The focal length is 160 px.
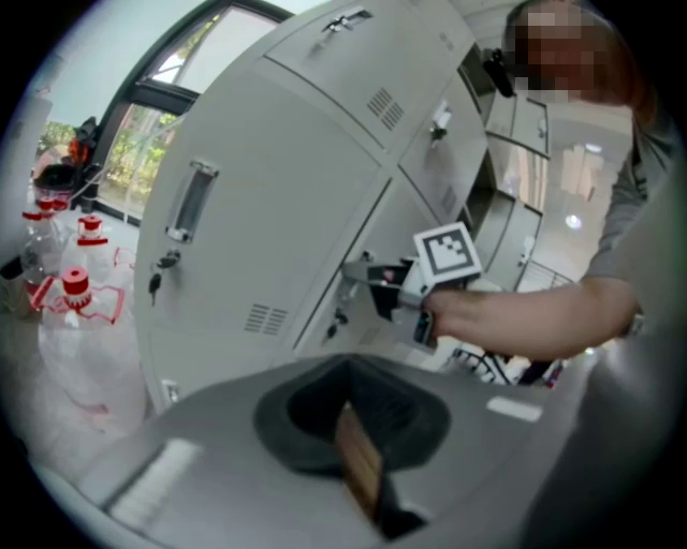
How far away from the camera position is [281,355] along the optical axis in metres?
0.330

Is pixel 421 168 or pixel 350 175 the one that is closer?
pixel 350 175

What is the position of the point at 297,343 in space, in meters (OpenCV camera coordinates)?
(-0.105, 0.153, 0.338)

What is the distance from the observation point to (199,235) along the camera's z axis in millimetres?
174

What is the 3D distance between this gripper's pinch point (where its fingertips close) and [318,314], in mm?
223

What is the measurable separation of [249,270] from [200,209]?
112 mm

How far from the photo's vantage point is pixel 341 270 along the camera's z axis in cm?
27.2

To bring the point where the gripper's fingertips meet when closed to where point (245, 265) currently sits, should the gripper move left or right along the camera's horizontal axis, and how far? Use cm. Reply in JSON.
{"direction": "left", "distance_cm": 15.9}

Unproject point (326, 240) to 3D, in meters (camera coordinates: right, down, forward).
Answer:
(-0.031, -0.059, 0.270)

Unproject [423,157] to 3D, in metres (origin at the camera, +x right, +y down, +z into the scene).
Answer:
(0.169, -0.256, 0.284)

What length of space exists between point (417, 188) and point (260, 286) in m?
0.368

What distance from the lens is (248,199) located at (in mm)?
189

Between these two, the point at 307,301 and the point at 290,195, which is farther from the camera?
the point at 307,301

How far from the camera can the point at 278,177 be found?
19.4cm

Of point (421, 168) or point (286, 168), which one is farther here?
point (421, 168)

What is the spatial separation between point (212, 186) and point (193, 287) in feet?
0.497

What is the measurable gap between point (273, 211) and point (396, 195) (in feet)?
0.761

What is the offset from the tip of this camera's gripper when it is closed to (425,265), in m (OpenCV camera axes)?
(0.083, -0.065, 0.062)

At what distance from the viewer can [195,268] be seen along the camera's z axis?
187 millimetres

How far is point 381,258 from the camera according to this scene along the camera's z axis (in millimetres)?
347

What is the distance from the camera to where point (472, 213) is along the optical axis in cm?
63.4

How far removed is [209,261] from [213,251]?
1.6 centimetres

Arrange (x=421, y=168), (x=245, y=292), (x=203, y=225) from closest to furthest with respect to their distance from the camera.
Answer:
1. (x=203, y=225)
2. (x=245, y=292)
3. (x=421, y=168)

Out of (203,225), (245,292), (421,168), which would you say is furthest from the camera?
(421,168)

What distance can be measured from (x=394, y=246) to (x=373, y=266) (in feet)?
0.494

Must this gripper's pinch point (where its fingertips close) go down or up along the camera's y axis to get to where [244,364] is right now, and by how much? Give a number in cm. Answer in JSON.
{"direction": "down", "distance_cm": 13.8}

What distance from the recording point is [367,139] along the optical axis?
222mm
